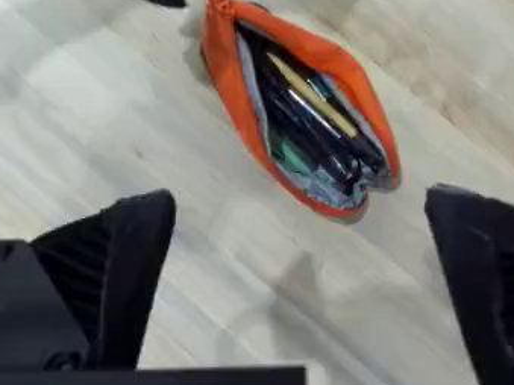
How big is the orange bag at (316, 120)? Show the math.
Physical size ≈ 21.7 cm
Opposite edges: (207, 11), (383, 187)
Apparent size = √((383 − 207)² + (187 − 11)²) = 249 px
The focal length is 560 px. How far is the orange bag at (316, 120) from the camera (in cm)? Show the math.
Distance from the camera = focal length × physical size ÷ apparent size = 560 × 21.7 ÷ 249 = 48.8 cm
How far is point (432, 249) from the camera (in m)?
0.51
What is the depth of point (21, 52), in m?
0.55
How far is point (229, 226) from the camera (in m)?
0.52
